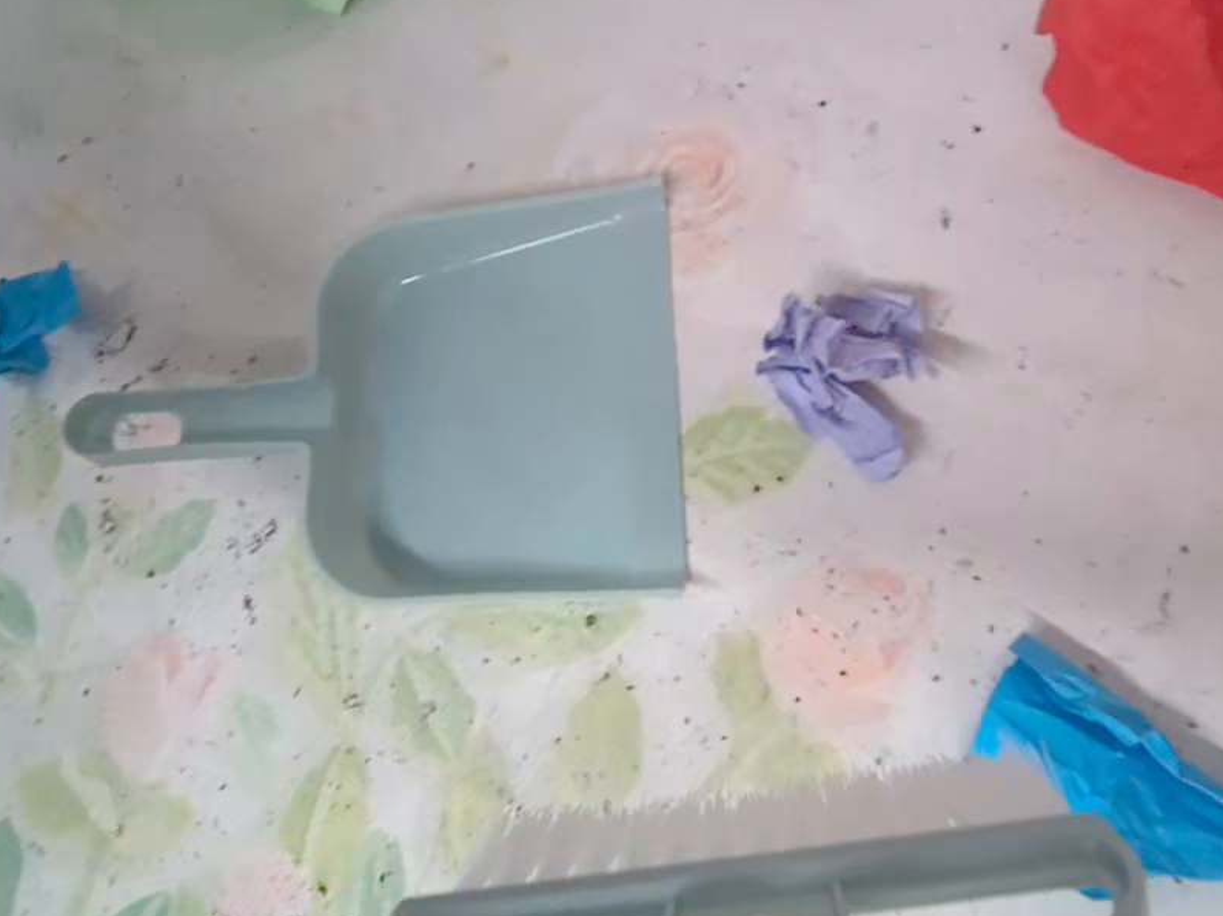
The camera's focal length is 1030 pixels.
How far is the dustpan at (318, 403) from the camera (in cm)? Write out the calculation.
Actual size ≈ 19.0 cm
Edges: (67, 418), (676, 384)
Size in the image = √((676 - 67)² + (418 - 384)²) = 610 px
Distance = focal length · actual size / size in the image = 1030 · 19.0 / 610 = 32.1 cm
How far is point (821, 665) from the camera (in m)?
0.293
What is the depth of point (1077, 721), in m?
0.265
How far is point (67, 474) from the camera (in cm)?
36.4
